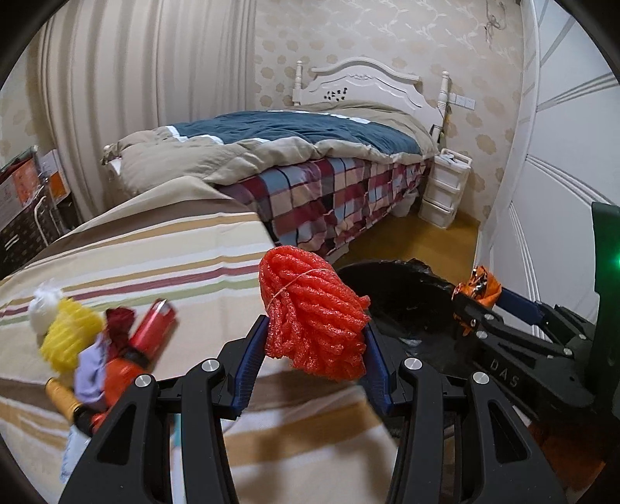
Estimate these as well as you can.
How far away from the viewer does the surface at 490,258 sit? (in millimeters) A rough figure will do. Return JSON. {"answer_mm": 866}
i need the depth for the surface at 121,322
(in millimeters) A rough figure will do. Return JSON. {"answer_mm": 140}
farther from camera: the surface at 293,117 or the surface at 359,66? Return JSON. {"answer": "surface at 359,66"}
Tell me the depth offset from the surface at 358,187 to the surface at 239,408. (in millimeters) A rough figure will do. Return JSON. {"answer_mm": -784}
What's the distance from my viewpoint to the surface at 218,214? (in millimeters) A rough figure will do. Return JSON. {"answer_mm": 320}
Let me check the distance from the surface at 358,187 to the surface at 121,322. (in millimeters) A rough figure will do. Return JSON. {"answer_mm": 843}
